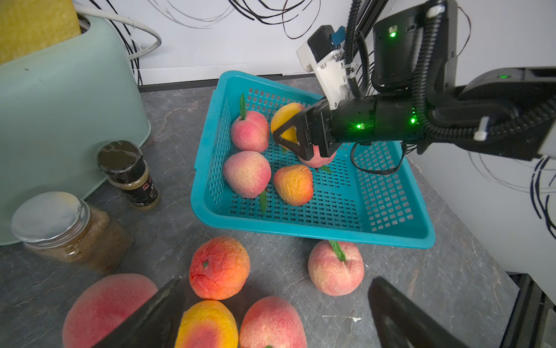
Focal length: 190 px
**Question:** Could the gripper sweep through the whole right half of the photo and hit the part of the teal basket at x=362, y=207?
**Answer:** yes

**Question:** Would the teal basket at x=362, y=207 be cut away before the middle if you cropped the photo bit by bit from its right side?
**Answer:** yes

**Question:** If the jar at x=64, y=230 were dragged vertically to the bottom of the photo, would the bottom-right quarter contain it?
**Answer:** no

